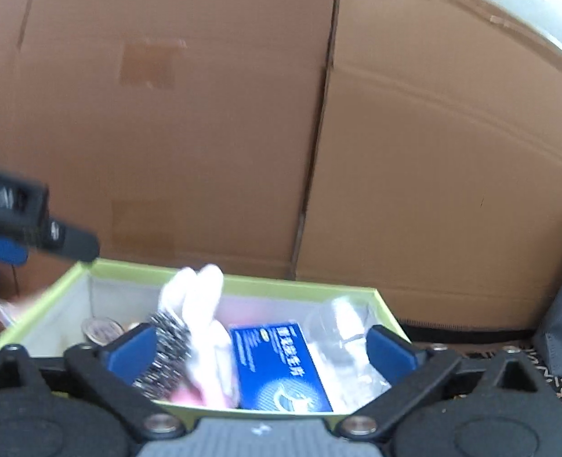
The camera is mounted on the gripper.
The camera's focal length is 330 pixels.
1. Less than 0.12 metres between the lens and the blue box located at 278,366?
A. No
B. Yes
A
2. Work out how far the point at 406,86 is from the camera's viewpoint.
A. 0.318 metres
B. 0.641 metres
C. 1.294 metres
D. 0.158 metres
A
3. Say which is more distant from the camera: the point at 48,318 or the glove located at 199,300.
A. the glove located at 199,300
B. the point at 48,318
A
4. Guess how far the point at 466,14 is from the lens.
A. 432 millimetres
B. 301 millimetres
B
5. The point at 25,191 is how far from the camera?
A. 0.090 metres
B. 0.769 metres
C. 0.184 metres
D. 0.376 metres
A
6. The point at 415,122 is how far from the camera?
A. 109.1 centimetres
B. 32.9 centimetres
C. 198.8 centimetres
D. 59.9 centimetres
B
